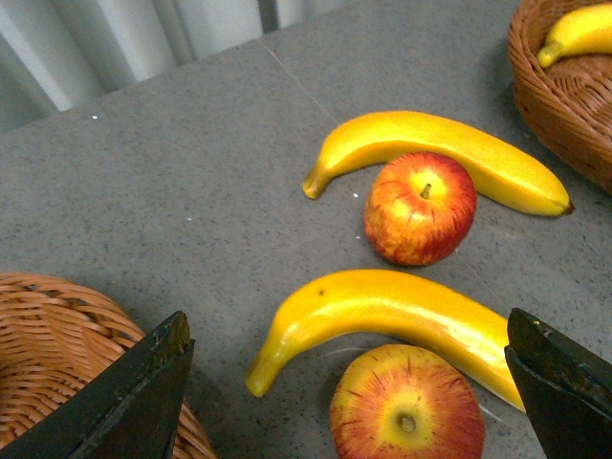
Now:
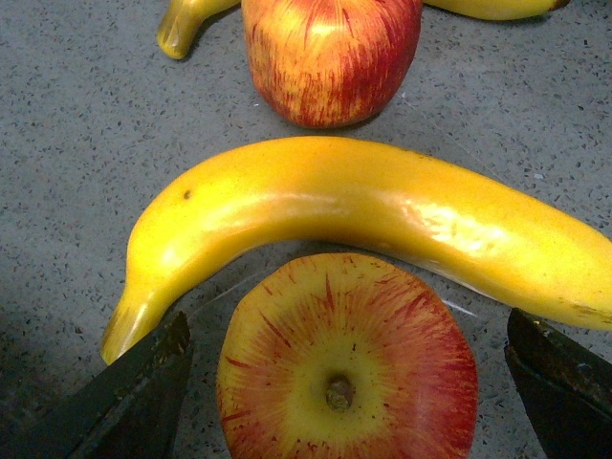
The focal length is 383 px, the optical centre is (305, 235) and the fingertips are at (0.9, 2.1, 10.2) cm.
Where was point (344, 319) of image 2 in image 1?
[416, 381]
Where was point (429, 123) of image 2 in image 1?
[472, 272]
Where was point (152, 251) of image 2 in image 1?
[291, 322]
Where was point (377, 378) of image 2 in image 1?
[429, 417]
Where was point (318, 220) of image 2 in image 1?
[397, 324]
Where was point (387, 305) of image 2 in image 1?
[440, 379]
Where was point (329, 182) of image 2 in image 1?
[408, 303]
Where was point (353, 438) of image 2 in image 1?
[413, 447]
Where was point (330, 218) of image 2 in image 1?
[404, 324]
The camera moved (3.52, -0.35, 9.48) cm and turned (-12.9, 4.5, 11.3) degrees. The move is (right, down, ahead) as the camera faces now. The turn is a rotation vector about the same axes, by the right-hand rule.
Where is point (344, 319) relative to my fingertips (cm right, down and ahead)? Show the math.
In image 1: (416, 381)
Lens distortion: small
With the camera's turn undone = (416, 381) rotated by (12.9, -4.5, -11.3) degrees = (396, 268)
Shift in x = 396 - 344 = 52 px
Pixels from centre = 396 - 305 = 91 px
Depth = (focal length * move right - pixels from centre * move ahead) / shift = (383 * 3.52 - 91 * 9.48) / 52 = (1348.16 - 862.68) / 52 = 485.48 / 52 = 9.3 cm
Right of the camera = (x - centre x) * depth / focal length = (344 - 305) * 9.3 / 383 = 0.9 cm
Down from the camera = (y - centre y) * depth / focal length = (319 - 235) * 9.3 / 383 = 2.0 cm
Offset = (right, down, depth) - fingertips = (0.9, 2.0, 9.3) - (0.9, 2.1, 10.2) = (0.0, -0.1, -0.9) cm
Between the fingers? yes
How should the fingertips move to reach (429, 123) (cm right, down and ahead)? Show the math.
In image 1: (472, 272)
Lens distortion: small
With the camera's turn undone = (472, 272) rotated by (12.9, -4.5, -11.3) degrees = (435, 156)
Shift in y = 156 - 123 = 33 px
Pixels from centre = 156 - 235 = -79 px
Depth = (focal length * move down - pixels from centre * move ahead) / shift = (383 * (-0.35) - (-79) * 9.48) / 33 = (-134.05 - (-748.92)) / 33 = 614.87 / 33 = 18.6 cm
Right of the camera = (x - centre x) * depth / focal length = (429 - 305) * 18.6 / 383 = 6.0 cm
Down from the camera = (y - centre y) * depth / focal length = (123 - 235) * 18.6 / 383 = -5.4 cm
Offset = (right, down, depth) - fingertips = (6.0, -5.4, 18.6) - (0.9, 2.1, 10.2) = (5.1, -7.5, 8.4) cm
Between the fingers? no
